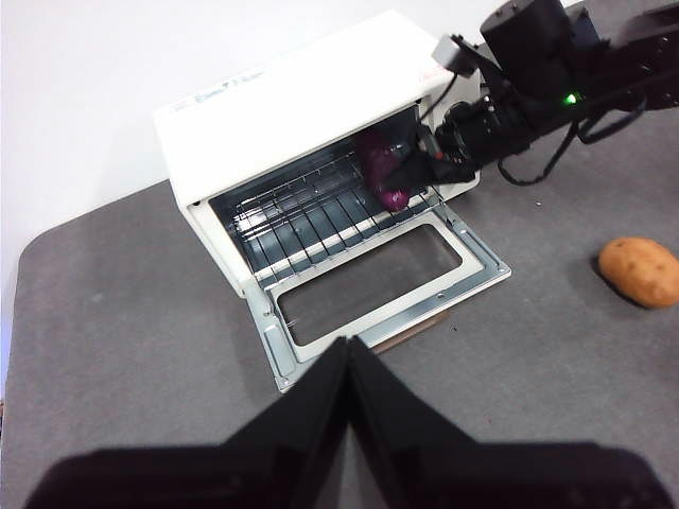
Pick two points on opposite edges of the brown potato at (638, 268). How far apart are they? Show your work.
Actual size ≈ 7.0 cm
Edge pixels: (638, 238), (638, 302)
Size in pixels = 302 − 238 = 64 px
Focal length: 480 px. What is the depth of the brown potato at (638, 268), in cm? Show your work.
Distance = focal length × actual size / size in pixels = 480 × 7.0 / 64 = 52.5 cm
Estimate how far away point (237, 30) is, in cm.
76.2
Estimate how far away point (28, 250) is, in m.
0.84
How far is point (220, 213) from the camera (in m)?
0.59
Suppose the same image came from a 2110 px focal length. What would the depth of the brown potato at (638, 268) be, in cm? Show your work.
Distance = focal length × actual size / size in pixels = 2110 × 7.0 / 64 = 230.8 cm
